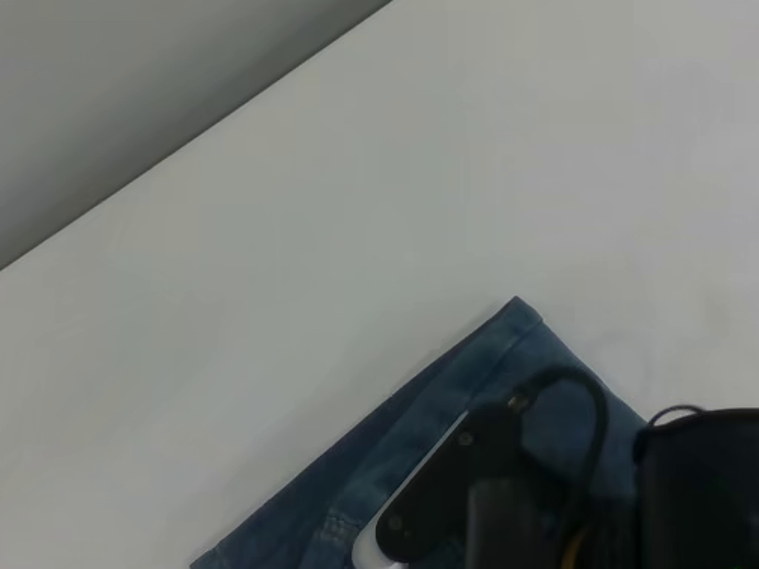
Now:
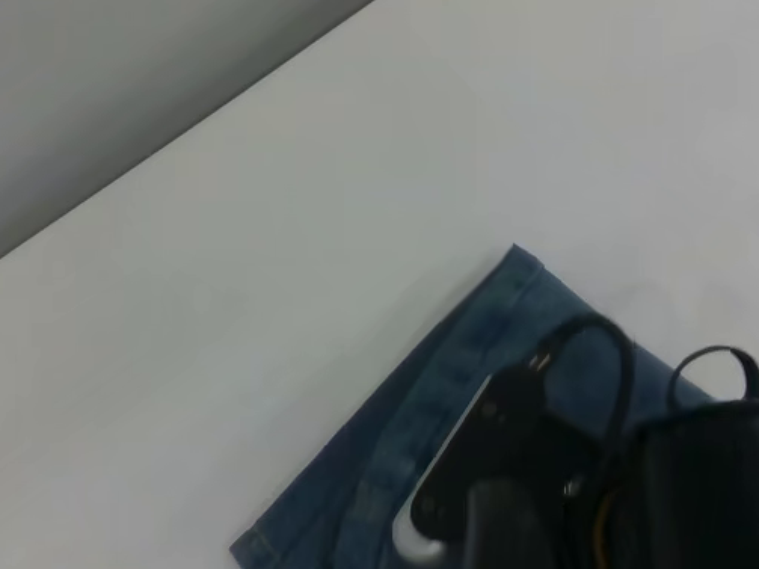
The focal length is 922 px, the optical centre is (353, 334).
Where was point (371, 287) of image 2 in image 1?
[375, 296]
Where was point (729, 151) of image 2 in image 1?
[729, 162]
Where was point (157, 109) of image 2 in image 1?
[163, 120]
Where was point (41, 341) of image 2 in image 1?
[48, 350]
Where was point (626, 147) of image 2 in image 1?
[627, 158]
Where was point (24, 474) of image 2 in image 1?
[31, 481]
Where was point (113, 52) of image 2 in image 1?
[120, 64]
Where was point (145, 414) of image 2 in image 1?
[151, 422]
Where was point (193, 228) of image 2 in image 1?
[199, 238]
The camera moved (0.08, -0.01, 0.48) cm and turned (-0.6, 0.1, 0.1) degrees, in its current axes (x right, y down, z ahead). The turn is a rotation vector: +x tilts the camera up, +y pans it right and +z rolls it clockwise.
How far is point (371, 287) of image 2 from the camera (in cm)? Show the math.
Same point in image 1: (375, 296)
Lens distortion: small
With the camera's turn undone = (375, 296) rotated by (0.6, -0.1, -0.1) degrees = (373, 286)
Shift in x = 373 - 371 = 2 px, too small to triangulate
Depth by eye ≈ 47.2 cm
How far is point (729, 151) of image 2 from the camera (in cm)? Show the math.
Same point in image 1: (729, 162)
Lens distortion: small
With the camera's turn undone = (729, 162) rotated by (0.6, -0.1, -0.1) degrees = (728, 151)
Shift in x = 728 - 729 = -1 px, too small to triangulate
Depth by eye ≈ 48.0 cm
